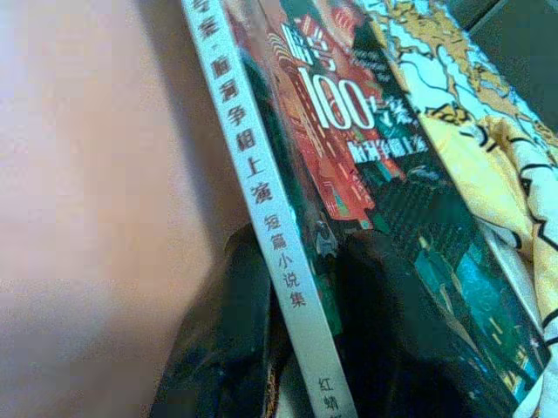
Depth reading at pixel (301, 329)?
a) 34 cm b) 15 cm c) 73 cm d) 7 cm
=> d
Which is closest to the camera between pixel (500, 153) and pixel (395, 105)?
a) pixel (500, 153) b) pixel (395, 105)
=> b
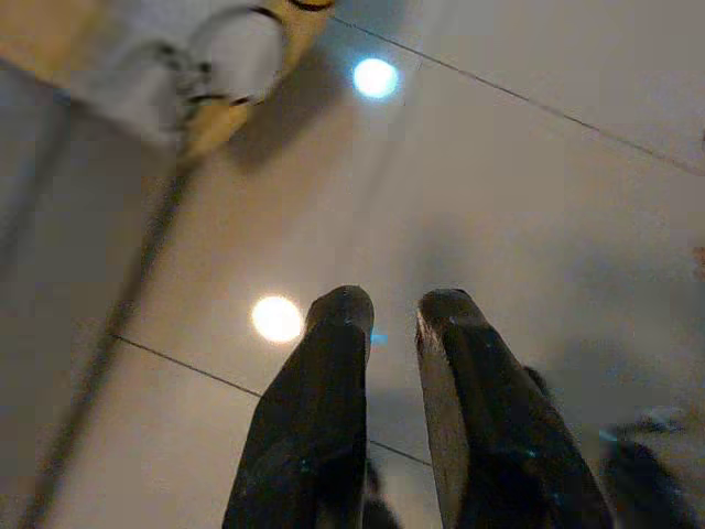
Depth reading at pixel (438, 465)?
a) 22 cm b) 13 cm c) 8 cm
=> c
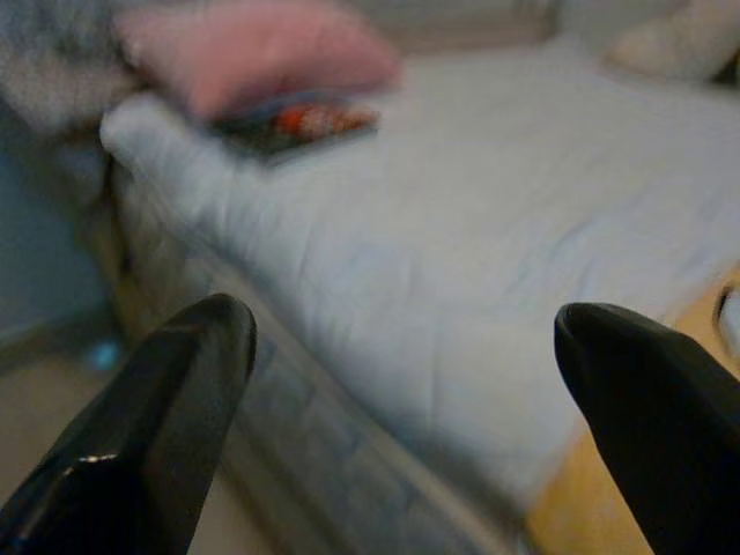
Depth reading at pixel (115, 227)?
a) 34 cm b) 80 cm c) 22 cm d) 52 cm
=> b
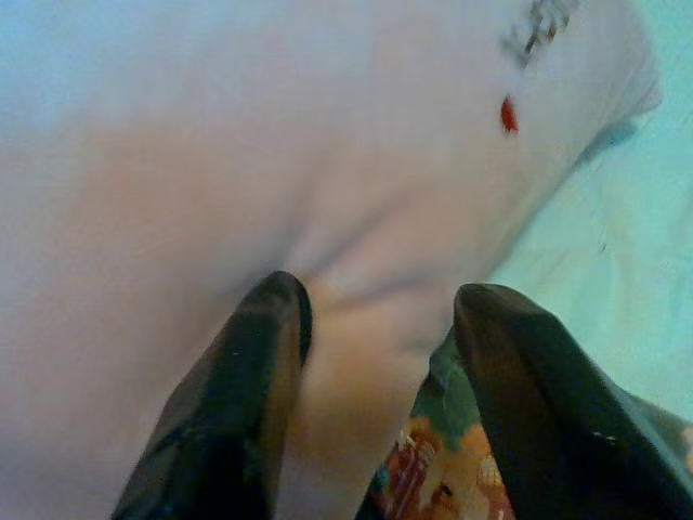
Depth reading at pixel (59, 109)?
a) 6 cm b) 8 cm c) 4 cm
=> b
